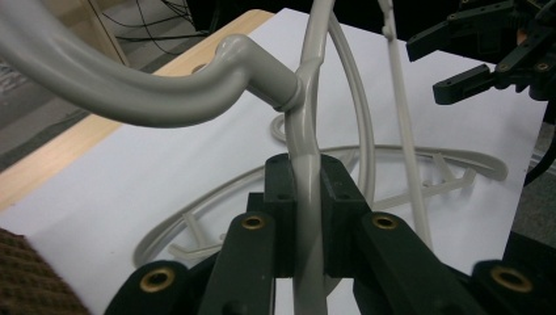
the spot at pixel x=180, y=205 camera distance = 33.8 centimetres.
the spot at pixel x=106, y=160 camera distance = 38.5 centimetres.
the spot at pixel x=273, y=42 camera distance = 53.0 centimetres.
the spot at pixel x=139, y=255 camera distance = 29.7 centimetres.
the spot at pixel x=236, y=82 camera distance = 8.0 centimetres.
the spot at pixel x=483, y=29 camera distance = 26.0 centimetres.
